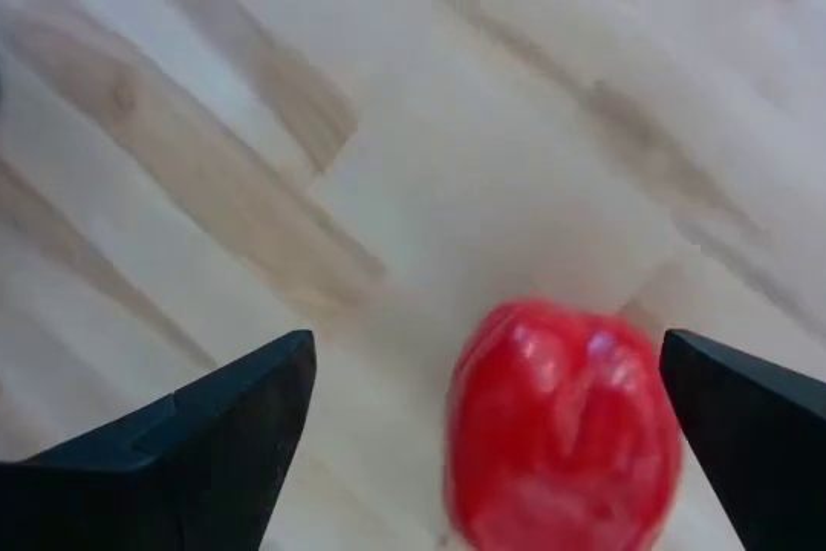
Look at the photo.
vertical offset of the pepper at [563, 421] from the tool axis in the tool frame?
Down: 1.1 in.
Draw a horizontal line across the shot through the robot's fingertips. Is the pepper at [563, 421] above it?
No.
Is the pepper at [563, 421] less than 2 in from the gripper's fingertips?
Yes.
